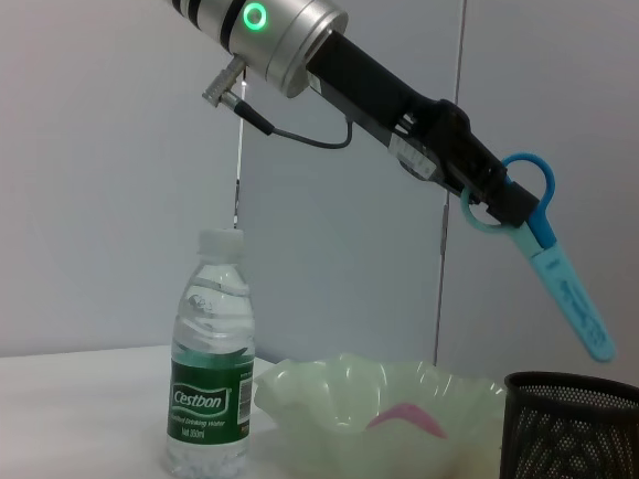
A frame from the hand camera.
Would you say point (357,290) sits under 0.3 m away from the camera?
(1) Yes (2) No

(2)

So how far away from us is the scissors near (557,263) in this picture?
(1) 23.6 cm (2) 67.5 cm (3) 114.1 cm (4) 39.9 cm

(4)

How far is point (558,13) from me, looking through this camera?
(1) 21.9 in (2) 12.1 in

(1)

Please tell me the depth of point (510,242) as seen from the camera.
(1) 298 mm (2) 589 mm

(2)

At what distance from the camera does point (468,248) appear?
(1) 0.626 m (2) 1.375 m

(1)

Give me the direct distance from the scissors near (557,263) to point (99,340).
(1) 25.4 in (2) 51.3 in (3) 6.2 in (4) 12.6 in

(1)

